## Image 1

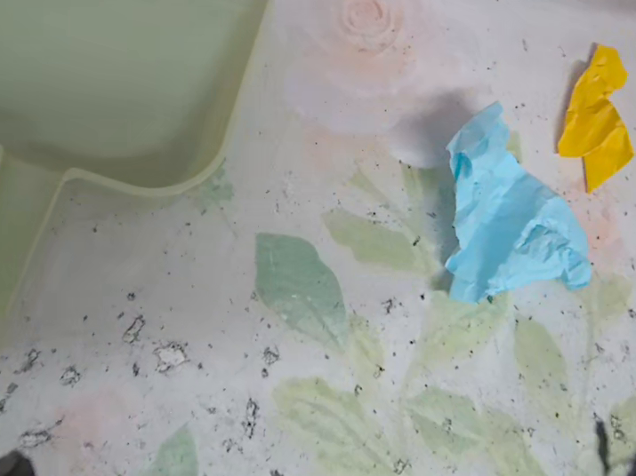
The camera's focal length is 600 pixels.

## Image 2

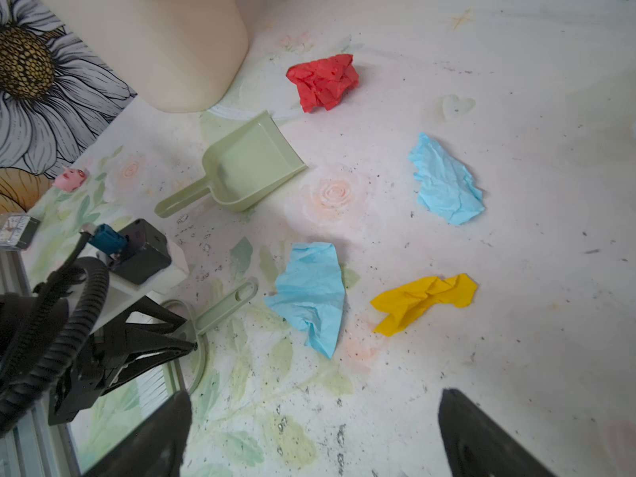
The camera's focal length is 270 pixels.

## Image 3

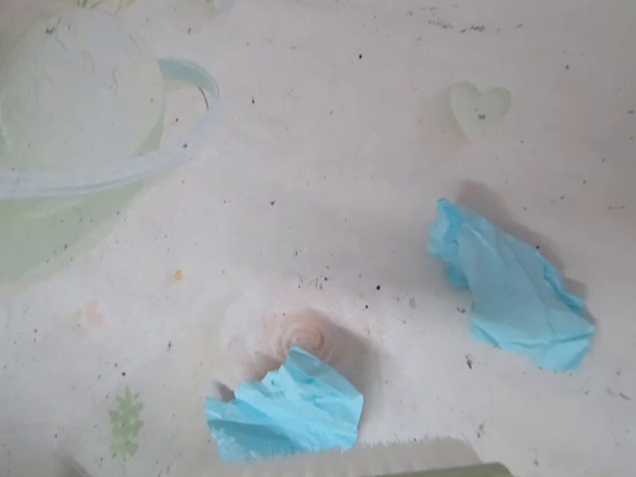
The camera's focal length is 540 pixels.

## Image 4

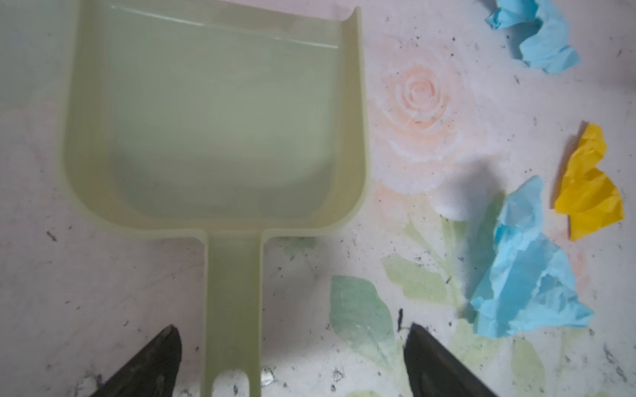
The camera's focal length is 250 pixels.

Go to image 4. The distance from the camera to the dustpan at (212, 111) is 12 cm.
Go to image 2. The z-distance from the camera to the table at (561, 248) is 21 cm.
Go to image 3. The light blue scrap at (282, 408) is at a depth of 28 cm.
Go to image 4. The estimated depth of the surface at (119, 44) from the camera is 11 cm.
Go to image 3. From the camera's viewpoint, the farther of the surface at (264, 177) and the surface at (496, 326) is the surface at (264, 177).
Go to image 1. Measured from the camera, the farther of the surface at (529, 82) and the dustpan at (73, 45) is the surface at (529, 82).
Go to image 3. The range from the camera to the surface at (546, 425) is 25 cm.
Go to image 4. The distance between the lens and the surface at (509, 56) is 20 cm.
